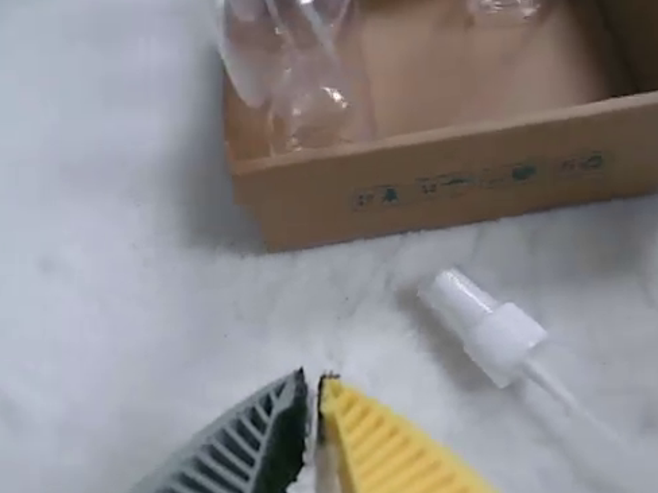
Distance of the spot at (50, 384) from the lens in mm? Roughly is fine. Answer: around 221mm
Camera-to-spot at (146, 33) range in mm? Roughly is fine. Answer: around 309mm
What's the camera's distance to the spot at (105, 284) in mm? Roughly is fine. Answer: around 238mm
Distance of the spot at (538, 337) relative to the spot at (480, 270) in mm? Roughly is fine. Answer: around 30mm
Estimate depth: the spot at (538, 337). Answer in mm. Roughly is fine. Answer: around 192mm
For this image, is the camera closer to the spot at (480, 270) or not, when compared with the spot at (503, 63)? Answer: yes
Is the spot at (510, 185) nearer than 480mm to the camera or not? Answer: yes
